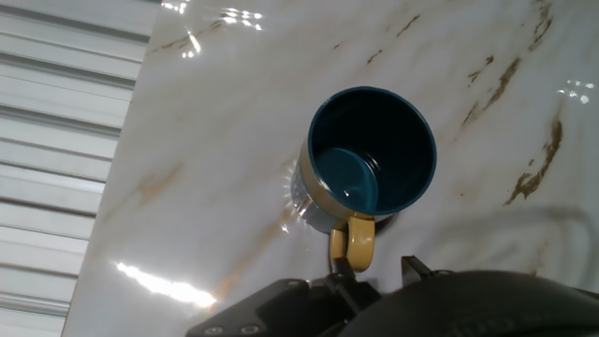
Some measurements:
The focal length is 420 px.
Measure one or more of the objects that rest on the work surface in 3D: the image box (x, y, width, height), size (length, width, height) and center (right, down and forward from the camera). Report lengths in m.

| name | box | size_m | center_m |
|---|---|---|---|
| blue mug | [291, 87, 145, 184] | [0.098, 0.085, 0.104] | [0.034, 0.008, 0.306] |

